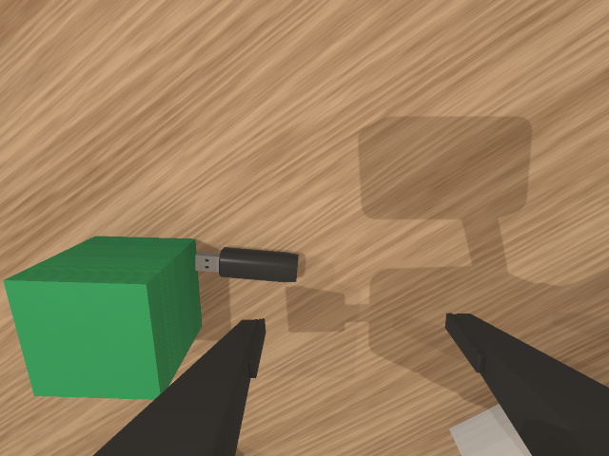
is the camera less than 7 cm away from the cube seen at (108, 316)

No

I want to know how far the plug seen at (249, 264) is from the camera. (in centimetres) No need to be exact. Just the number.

15

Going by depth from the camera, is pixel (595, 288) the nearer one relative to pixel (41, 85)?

No

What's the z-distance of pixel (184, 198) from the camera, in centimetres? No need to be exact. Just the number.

15

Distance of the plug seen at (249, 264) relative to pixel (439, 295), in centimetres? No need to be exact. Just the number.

10

